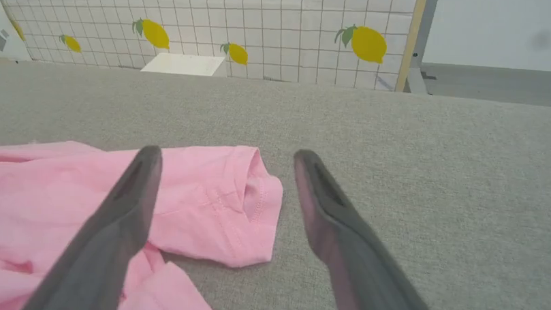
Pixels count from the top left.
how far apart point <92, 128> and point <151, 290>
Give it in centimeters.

23.0 cm

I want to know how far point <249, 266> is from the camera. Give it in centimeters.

21.6 cm

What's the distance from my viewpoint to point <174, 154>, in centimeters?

24.3 cm

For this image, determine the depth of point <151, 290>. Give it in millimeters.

157 mm

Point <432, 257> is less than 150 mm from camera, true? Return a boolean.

false

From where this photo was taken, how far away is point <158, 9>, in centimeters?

88.5 cm

